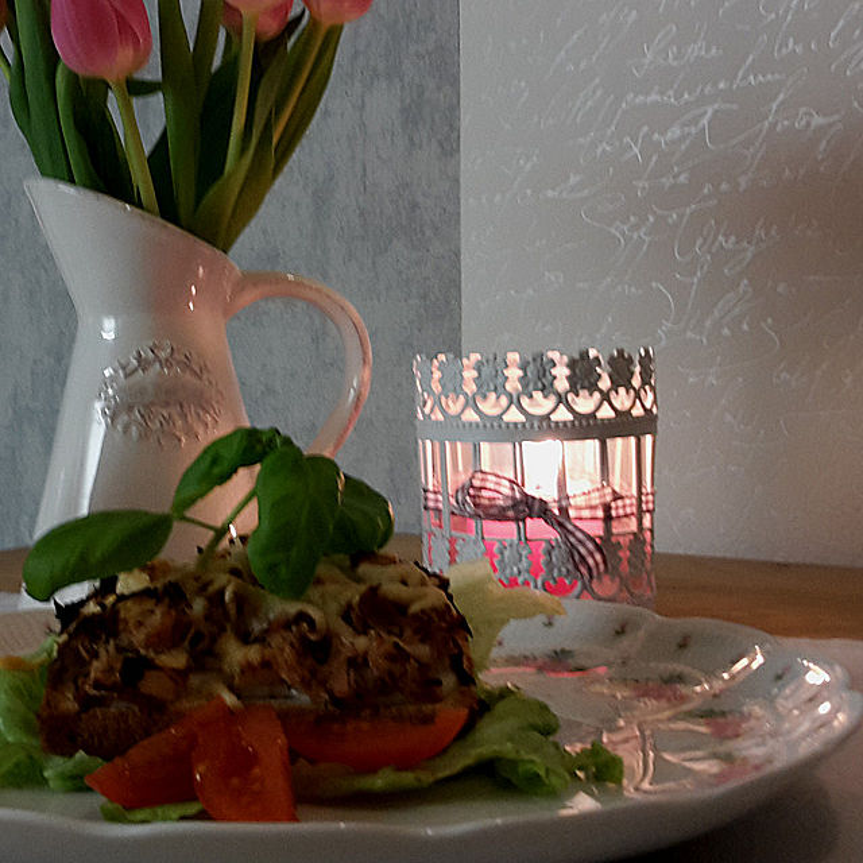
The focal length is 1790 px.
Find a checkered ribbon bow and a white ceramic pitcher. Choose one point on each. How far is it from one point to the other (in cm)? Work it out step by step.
Checkered ribbon bow: pixel (525, 507), depth ≈ 63.8 cm
White ceramic pitcher: pixel (158, 359), depth ≈ 60.1 cm
Offset across the image ≈ 13.9 cm
Depth offset = 63.8 - 60.1 = 3.7 cm
Distance = sqrt(offset across the image^2 + depth offset^2) = sqrt(13.9^2 + 3.7^2) = 14.4 cm
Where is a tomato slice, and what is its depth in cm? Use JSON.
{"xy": [372, 739], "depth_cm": 41.3}
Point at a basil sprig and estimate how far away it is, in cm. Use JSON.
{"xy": [277, 538], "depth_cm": 41.5}
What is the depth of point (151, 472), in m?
0.596
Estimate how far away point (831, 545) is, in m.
0.787
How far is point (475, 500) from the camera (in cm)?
65.0
